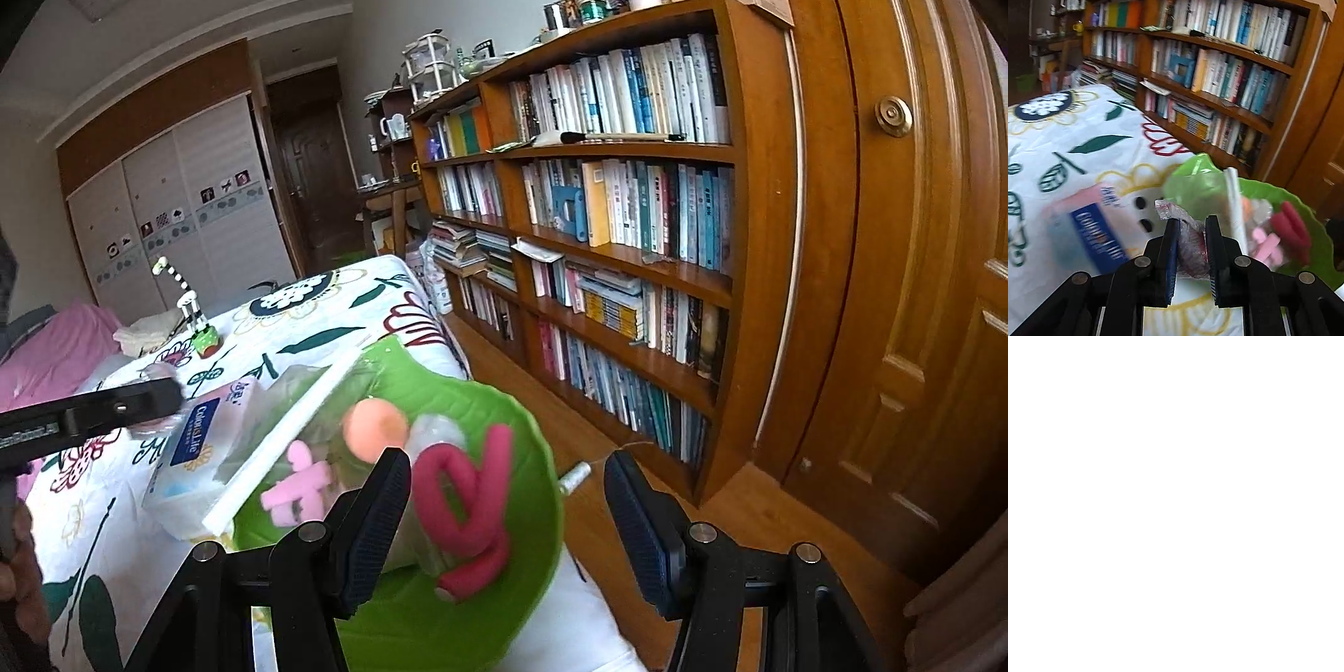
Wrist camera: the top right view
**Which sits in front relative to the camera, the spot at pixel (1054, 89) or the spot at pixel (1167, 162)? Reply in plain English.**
The spot at pixel (1167, 162) is the nearer one.

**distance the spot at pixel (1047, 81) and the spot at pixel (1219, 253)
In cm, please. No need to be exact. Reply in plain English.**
282 cm

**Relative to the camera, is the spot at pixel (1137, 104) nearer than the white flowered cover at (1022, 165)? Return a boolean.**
false

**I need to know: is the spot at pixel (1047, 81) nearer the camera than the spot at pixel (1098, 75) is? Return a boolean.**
false

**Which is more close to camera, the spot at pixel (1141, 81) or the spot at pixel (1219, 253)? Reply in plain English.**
Looks like the spot at pixel (1219, 253).

